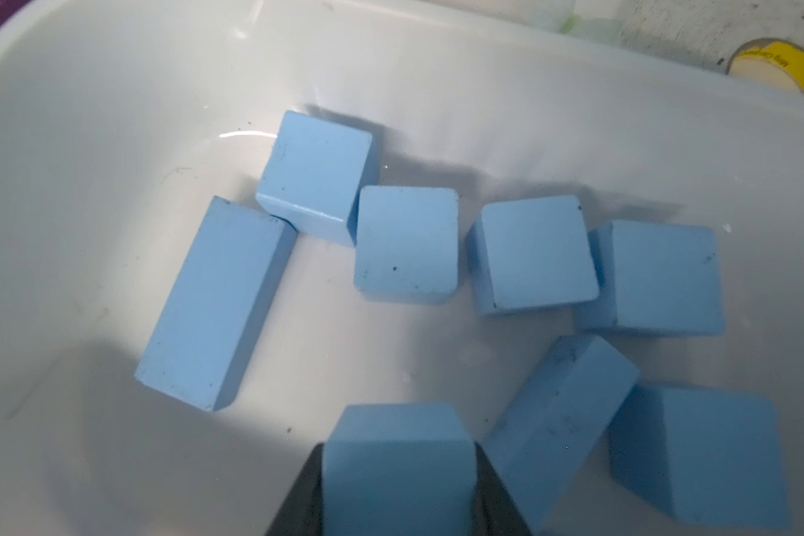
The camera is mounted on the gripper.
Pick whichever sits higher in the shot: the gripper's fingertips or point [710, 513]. the gripper's fingertips
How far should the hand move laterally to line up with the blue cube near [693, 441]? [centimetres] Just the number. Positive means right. 8.0
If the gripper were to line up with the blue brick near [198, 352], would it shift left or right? left
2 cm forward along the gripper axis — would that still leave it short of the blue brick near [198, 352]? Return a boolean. true
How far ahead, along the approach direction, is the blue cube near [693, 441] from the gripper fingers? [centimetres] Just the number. 0.9
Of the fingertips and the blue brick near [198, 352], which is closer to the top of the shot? the blue brick near [198, 352]
